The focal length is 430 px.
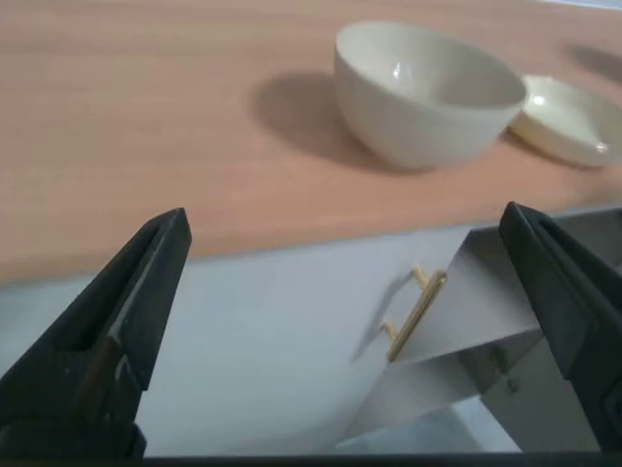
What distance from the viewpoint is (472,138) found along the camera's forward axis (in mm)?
284

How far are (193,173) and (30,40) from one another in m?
0.223

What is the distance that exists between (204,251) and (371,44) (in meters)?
0.228

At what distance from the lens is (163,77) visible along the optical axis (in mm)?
363

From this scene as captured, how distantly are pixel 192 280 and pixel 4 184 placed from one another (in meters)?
0.123

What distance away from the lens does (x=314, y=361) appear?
1.513 feet

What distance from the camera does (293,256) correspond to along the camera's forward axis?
311mm

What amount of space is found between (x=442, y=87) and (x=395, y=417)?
71.7 cm

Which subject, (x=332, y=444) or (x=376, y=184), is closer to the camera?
(x=376, y=184)

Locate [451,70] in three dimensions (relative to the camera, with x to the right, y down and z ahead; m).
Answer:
(0.122, -0.140, 0.364)

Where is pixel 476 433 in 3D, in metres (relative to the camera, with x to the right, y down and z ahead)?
(0.398, 0.483, 0.999)

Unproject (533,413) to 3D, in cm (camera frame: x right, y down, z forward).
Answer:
(44.5, 36.0, 82.8)

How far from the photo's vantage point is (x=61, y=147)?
0.276m

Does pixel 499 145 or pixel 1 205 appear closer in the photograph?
pixel 1 205

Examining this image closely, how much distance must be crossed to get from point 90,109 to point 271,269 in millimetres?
177

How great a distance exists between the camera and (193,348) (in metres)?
0.353

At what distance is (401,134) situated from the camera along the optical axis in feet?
0.942

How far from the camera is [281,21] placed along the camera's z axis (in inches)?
19.90

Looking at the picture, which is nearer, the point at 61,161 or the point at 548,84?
the point at 61,161

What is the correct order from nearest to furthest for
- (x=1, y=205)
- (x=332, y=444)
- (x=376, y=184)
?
1. (x=1, y=205)
2. (x=376, y=184)
3. (x=332, y=444)

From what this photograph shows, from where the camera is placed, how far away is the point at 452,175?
339 mm

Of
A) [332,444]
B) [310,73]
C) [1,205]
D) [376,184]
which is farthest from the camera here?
[332,444]

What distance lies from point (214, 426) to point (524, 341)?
63.0 cm
